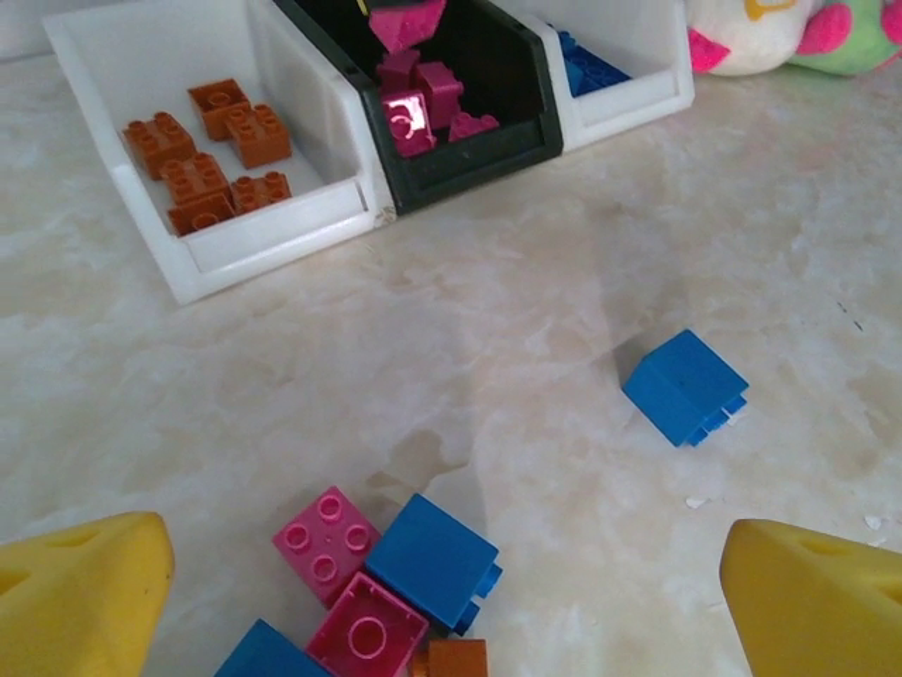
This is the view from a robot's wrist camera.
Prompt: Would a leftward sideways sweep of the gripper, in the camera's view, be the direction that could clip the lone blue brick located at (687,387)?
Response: no

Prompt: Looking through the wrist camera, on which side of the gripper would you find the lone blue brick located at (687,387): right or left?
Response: right

